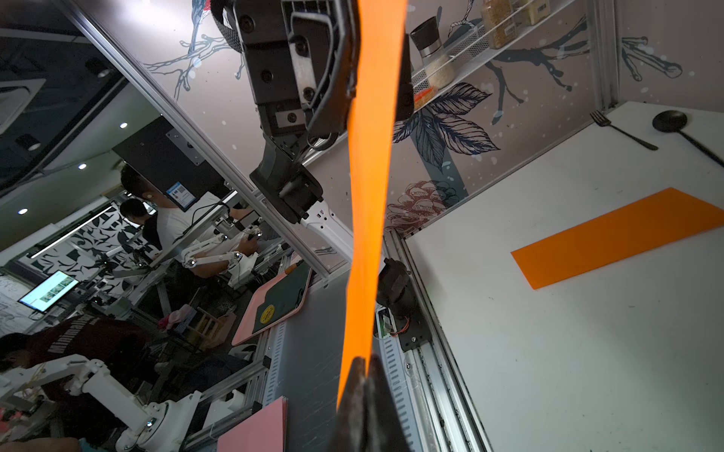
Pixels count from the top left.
Q1. Less than 100 centimeters from the camera: is that where pixel (524, 227) is? True or false?
A1. True.

Q2. Less than 70 centimeters from the camera: is that where pixel (247, 278) is? True or false?
A2. False.

Q3. Less than 80 centimeters from the camera: is that where pixel (566, 301) is? True or false?
A3. True.

